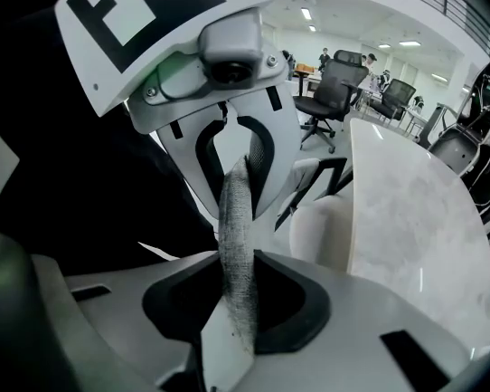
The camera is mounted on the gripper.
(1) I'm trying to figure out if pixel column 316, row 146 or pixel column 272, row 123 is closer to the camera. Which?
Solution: pixel column 272, row 123
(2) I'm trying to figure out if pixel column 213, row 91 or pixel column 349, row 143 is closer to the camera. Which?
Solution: pixel column 213, row 91
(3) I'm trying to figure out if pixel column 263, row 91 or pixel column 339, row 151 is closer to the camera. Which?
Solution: pixel column 263, row 91
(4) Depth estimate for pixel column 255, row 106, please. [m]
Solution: 0.081
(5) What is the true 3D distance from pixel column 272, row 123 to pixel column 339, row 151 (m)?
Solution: 1.751
